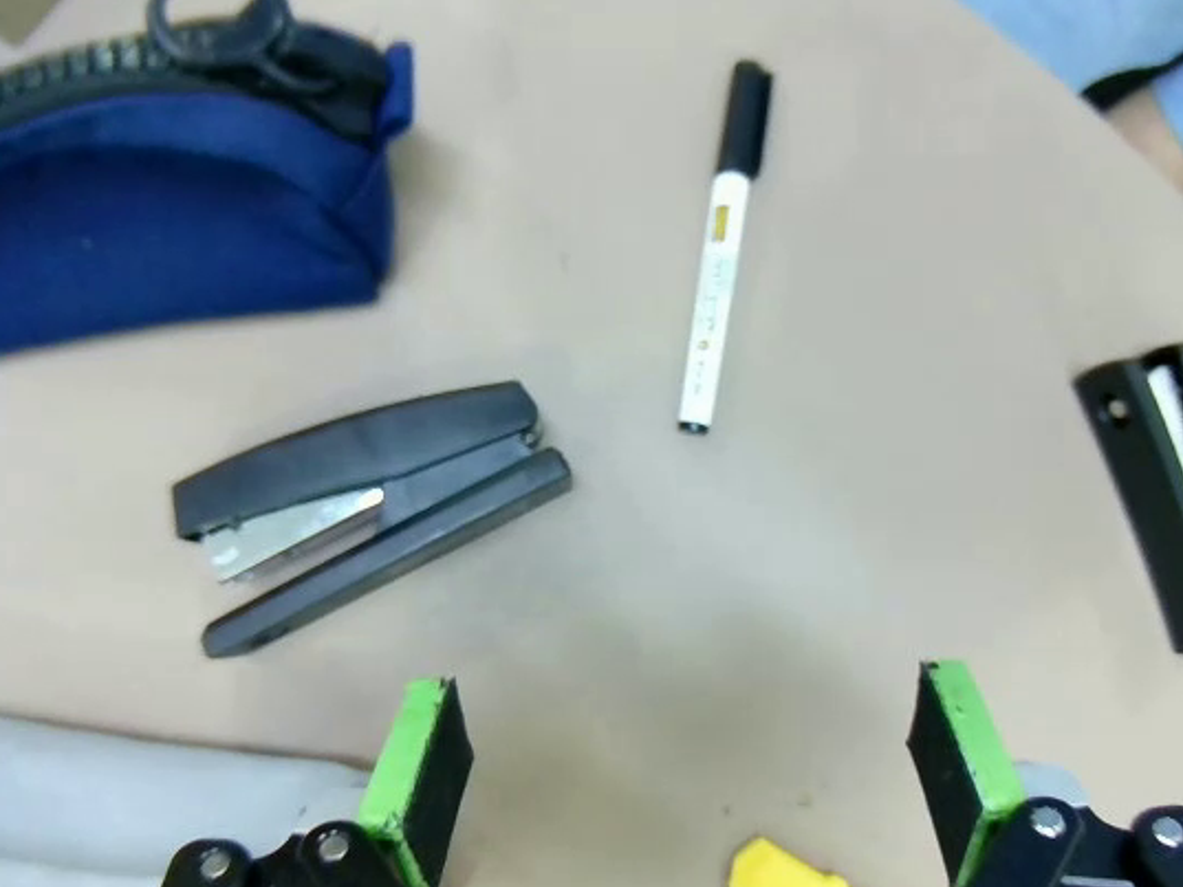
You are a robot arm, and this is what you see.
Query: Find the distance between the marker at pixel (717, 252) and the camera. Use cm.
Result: Around 25.6 cm.
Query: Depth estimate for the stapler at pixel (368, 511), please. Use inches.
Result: Around 8.9 in.
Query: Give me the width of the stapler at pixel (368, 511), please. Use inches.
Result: Around 2.0 in.
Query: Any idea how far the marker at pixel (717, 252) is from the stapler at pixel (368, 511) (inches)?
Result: Around 5.4 in.
